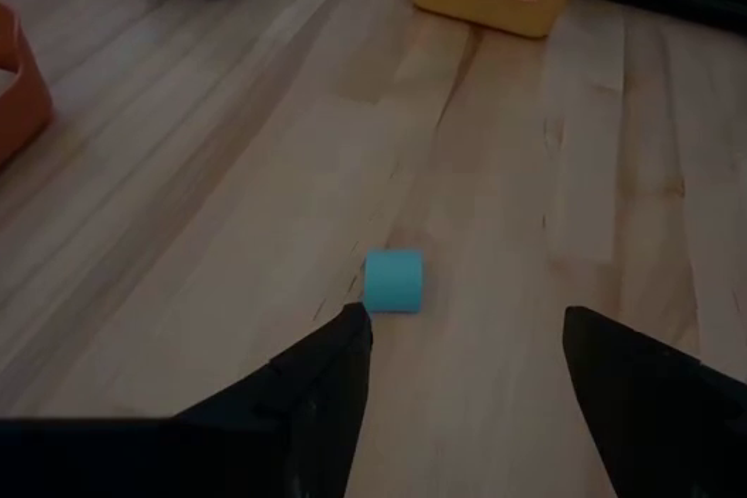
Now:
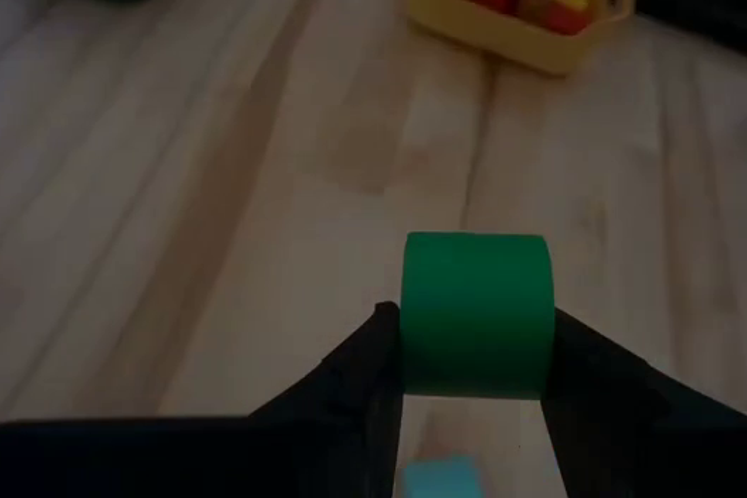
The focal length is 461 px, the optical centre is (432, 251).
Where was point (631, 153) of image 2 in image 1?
[593, 90]
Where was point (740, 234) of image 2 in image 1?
[695, 147]
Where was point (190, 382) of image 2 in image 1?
[222, 200]
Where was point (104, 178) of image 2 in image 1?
[181, 90]
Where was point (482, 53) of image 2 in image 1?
[468, 23]
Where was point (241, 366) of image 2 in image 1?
[258, 195]
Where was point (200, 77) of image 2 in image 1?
[253, 38]
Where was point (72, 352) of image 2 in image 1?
[148, 178]
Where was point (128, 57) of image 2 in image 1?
[206, 28]
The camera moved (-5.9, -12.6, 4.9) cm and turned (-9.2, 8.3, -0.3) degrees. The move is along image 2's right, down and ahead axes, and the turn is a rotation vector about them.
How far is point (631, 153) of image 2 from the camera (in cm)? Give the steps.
Match in image 1: (593, 90)
Lens distortion: small
Without the rotation = (593, 90) rotated by (9.2, -8.3, 0.3) degrees = (531, 11)
Disparity in y = 11 − 153 = -142 px
Pixels from centre = 11 − 251 = -240 px
Depth = (focal length × move down − pixels from centre × move ahead) / disparity = (461 × (-12.6) − (-240) × 4.9) / (-142) = (-5808.6 − (-1176)) / (-142) = -4632.6 / (-142) = 32.6 cm
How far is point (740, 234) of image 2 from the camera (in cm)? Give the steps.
Match in image 1: (695, 147)
Lens distortion: small
Without the rotation = (695, 147) rotated by (9.2, -8.3, 0.3) degrees = (624, 77)
Disparity in y = 77 − 234 = -157 px
Pixels from centre = 77 − 251 = -174 px
Depth = (focal length × move down − pixels from centre × move ahead) / disparity = (461 × (-12.6) − (-174) × 4.9) / (-157) = (-5808.6 − (-852.6)) / (-157) = -4956 / (-157) = 31.6 cm
